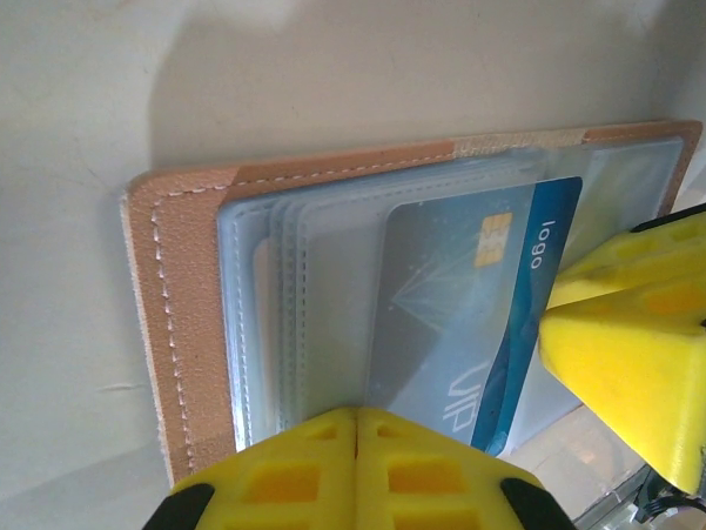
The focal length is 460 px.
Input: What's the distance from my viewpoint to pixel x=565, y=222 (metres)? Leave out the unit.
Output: 0.114
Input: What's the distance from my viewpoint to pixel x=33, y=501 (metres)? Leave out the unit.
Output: 0.075
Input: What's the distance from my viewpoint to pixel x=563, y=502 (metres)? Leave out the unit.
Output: 0.244
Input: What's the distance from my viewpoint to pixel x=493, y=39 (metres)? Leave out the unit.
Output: 0.087
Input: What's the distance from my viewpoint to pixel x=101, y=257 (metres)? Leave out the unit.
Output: 0.065
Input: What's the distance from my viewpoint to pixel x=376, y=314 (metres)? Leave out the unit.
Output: 0.089
